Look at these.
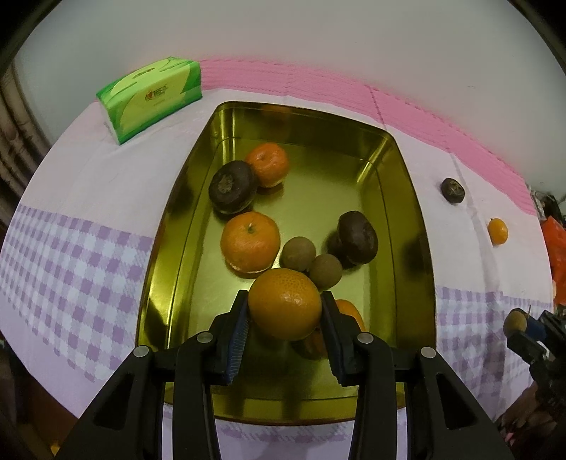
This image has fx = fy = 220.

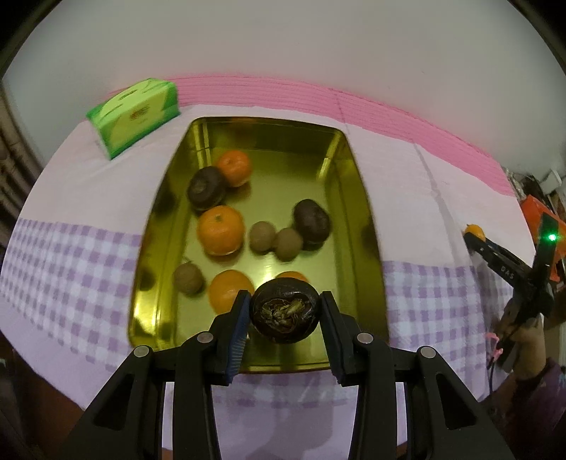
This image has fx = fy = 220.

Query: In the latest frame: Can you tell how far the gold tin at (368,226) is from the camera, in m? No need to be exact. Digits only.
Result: 0.17
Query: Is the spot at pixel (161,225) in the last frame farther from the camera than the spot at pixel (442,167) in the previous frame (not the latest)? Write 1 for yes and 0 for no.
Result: 0
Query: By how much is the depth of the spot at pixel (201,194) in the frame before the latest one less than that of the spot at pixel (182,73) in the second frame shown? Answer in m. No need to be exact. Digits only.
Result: 0.17
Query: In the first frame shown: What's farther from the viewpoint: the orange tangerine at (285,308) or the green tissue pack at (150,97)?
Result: green tissue pack
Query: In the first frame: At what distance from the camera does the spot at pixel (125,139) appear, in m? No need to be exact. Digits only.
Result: 0.19
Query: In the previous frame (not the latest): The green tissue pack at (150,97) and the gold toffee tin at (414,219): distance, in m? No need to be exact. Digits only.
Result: 0.30
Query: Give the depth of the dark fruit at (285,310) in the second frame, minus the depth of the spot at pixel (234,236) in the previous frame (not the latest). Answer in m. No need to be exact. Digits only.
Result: -0.03
